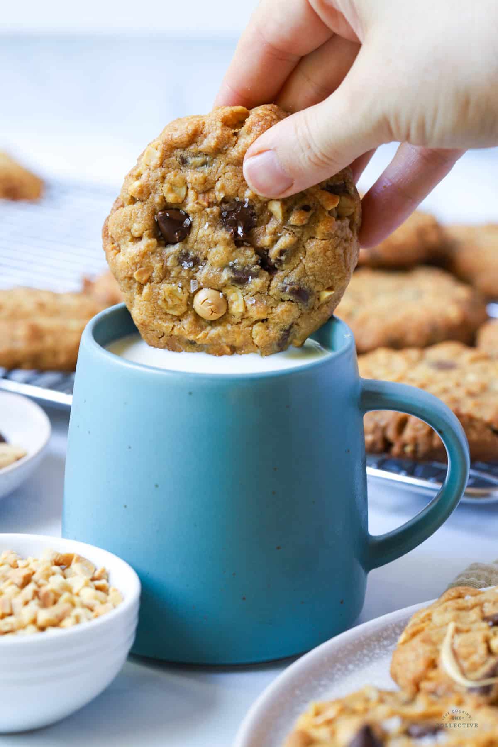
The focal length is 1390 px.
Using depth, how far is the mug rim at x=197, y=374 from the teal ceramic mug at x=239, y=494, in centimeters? Roughly 3.6 cm.
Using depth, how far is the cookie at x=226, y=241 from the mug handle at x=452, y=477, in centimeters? Roughly 10.0 cm.
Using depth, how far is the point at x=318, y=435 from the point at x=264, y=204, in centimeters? Roughly 7.0 cm.
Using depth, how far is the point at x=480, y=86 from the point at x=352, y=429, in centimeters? Roughly 10.8 cm.
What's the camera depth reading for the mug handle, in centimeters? Roughly 42.5 cm.
